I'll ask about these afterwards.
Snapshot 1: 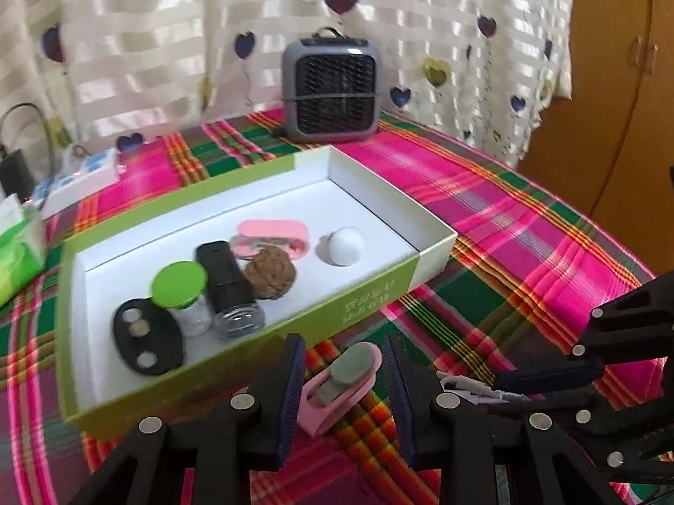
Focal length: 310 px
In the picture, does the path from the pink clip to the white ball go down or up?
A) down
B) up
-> B
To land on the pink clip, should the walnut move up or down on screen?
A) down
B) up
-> A
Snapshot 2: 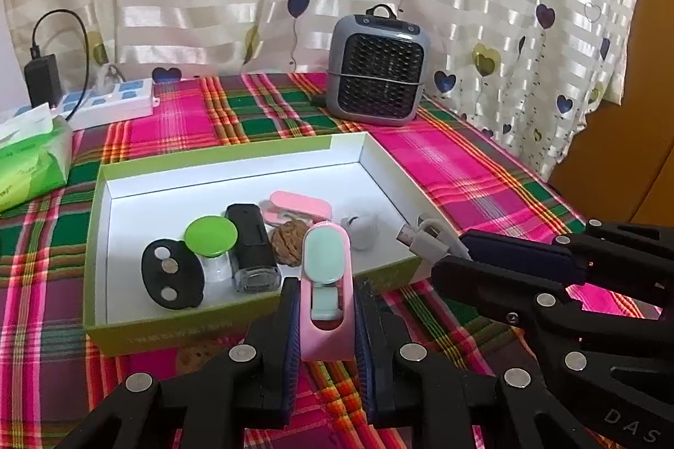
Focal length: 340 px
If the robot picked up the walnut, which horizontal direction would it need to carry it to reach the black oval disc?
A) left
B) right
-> A
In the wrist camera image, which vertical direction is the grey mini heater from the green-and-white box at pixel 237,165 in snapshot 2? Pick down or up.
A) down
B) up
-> B
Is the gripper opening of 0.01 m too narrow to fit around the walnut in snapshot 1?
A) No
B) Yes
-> B
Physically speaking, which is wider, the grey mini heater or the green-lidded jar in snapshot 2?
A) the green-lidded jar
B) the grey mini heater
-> B
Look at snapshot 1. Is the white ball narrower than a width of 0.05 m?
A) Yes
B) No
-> A
